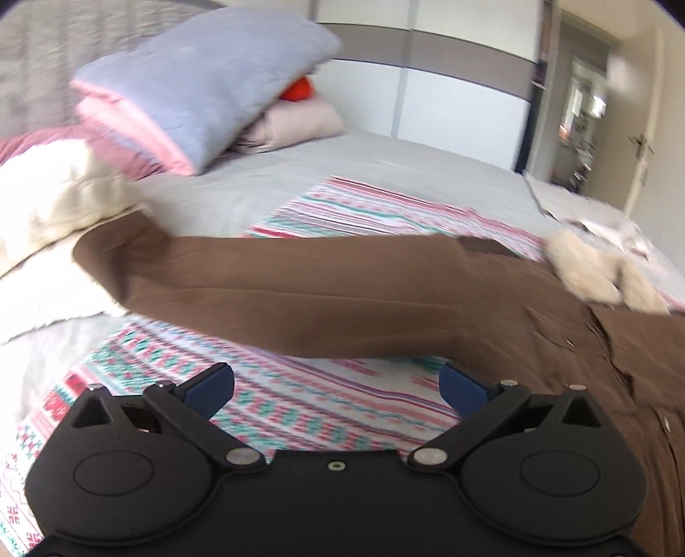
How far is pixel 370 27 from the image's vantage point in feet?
5.133

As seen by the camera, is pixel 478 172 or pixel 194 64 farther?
pixel 478 172

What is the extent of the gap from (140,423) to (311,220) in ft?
1.312

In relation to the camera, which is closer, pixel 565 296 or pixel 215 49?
pixel 565 296

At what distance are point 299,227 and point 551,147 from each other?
3.874m

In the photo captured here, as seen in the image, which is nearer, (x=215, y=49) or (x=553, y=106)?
(x=215, y=49)

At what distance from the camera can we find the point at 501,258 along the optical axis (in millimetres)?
377

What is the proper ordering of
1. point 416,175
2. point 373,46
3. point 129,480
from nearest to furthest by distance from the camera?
point 129,480 < point 416,175 < point 373,46

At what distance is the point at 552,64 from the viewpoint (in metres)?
1.306

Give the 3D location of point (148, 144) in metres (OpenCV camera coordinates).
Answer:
(-0.402, -0.314, 0.541)

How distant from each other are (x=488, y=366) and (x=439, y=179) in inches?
27.62

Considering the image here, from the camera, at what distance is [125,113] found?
48.7 cm

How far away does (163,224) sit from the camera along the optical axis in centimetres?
39.9

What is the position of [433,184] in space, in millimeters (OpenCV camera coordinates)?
(247, -273, 751)

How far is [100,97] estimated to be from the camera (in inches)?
18.47

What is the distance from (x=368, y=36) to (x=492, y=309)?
7.110ft

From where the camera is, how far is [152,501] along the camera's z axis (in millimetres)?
41

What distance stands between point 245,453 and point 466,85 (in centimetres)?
220.9

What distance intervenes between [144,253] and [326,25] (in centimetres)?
225.2

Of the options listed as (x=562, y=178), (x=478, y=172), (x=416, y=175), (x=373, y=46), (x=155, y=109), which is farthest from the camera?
(x=562, y=178)

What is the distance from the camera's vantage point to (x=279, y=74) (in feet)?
2.230

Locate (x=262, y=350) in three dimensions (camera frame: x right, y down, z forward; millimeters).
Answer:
(-57, 45, 239)

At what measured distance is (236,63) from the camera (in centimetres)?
59.7
